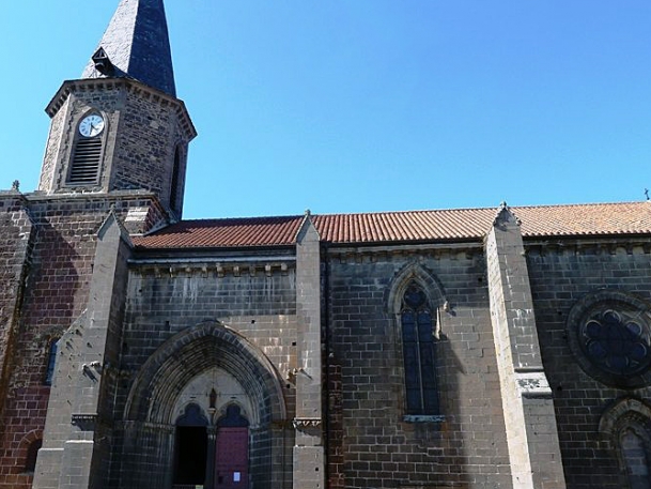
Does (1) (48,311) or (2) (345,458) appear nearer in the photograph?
(2) (345,458)

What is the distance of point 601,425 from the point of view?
15.7m

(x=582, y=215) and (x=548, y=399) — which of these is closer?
(x=548, y=399)

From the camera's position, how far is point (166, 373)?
17158 millimetres

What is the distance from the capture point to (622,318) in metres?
17.2

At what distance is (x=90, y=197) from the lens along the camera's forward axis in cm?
2078

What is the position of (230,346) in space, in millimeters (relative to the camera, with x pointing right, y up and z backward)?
(-2907, -3099, -17221)

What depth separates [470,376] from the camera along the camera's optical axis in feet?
54.5

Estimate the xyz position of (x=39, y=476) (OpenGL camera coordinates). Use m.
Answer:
(-8.01, -6.48, -15.62)

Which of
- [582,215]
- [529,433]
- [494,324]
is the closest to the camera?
[529,433]

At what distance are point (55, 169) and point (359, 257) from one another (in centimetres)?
1281

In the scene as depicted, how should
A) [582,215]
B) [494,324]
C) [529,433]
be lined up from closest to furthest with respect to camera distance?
[529,433], [494,324], [582,215]

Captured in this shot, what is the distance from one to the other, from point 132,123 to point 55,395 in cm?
1123

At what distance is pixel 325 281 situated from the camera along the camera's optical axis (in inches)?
704

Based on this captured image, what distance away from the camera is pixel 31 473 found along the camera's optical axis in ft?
55.0

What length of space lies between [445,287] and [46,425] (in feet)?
41.0

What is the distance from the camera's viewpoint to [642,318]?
17.1 metres

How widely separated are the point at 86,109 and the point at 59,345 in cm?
1040

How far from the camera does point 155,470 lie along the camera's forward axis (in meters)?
16.4

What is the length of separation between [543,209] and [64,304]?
18.2 meters

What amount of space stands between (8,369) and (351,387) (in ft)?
36.4

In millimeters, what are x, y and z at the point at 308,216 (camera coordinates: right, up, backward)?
(-559, 900, -18327)
